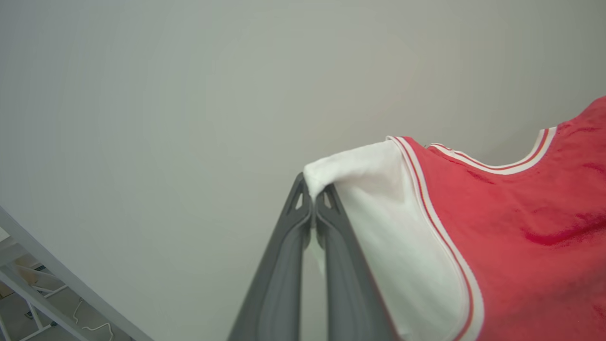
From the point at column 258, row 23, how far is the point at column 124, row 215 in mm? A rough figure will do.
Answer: 371 mm
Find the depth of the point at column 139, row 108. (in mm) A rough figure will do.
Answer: 330 mm
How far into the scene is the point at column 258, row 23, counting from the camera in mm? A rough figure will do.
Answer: 310 mm
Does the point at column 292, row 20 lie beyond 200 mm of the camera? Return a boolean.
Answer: true
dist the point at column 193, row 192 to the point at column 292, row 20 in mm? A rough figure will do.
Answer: 295 mm
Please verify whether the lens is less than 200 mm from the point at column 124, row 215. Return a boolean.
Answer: false
